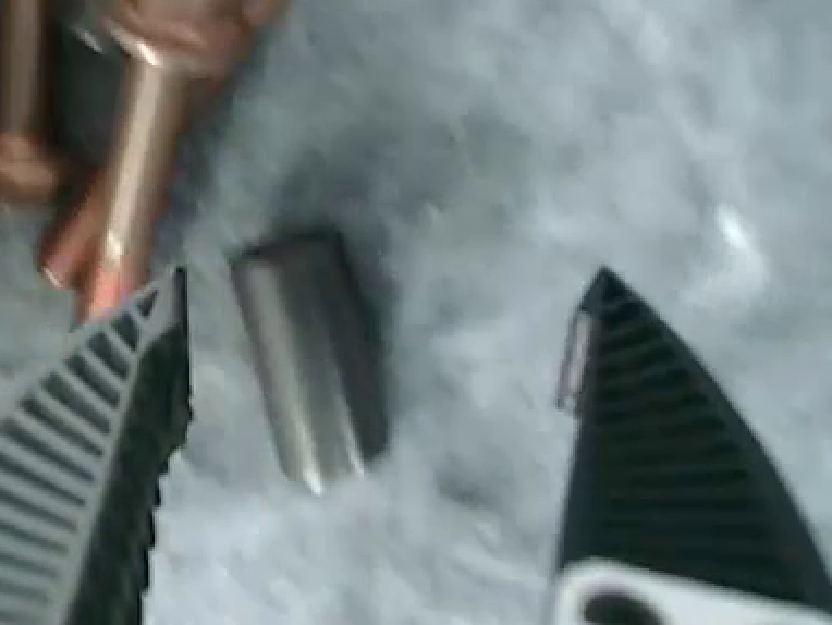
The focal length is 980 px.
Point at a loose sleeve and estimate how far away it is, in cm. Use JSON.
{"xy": [312, 360], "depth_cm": 15.0}
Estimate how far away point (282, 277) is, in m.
0.146
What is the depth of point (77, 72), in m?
0.159
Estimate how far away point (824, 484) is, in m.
0.142
